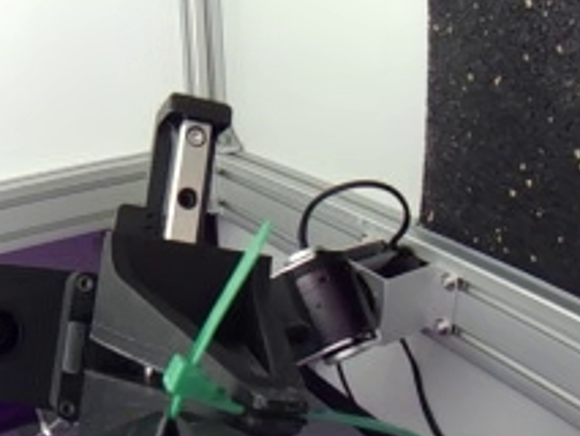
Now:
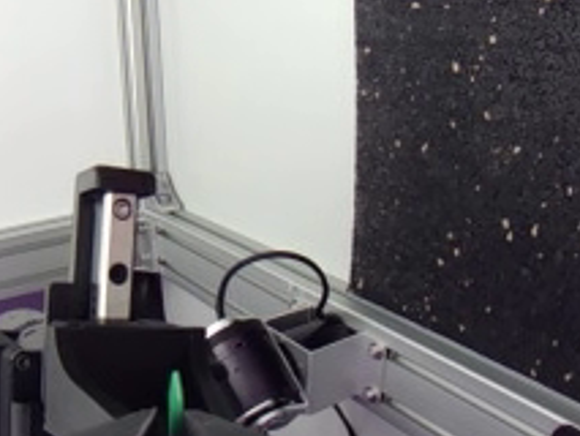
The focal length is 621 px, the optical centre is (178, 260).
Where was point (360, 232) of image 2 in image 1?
[432, 165]
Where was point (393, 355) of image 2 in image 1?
[465, 286]
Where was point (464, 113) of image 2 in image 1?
[537, 46]
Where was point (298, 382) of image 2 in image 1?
[372, 316]
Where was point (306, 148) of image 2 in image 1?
[375, 84]
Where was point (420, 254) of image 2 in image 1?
[492, 186]
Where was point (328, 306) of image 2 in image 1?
[403, 237]
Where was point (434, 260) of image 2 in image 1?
[506, 191]
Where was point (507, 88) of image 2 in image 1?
out of view
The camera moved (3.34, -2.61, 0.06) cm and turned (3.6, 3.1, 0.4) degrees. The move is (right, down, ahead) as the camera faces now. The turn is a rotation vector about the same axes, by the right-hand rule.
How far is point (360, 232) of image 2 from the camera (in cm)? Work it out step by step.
In image 1: (432, 165)
Lens distortion: too large to triangulate
Depth by eye: about 48.1 cm
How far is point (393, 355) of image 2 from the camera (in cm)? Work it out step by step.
In image 1: (465, 286)
Lens distortion: too large to triangulate
Depth by eye: about 45.0 cm
